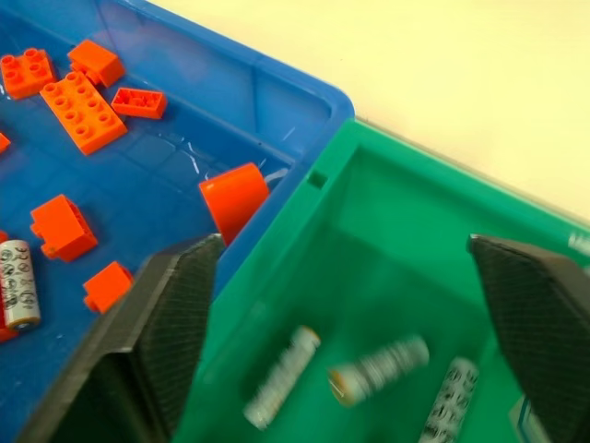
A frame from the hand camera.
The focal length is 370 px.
Relative to the camera, is pixel x=345, y=99 farther off than pixel x=147, y=173? Yes or no?
Answer:
No
I'm trying to figure out how much farther back pixel x=239, y=377 is than pixel x=494, y=318. Any idea? Reply in plain English.
Answer:
Looks like 8.1 cm.
How far into the scene is pixel x=241, y=268, counting from the camera? Reply in plain English.
Answer:
The depth is 12.7 cm.
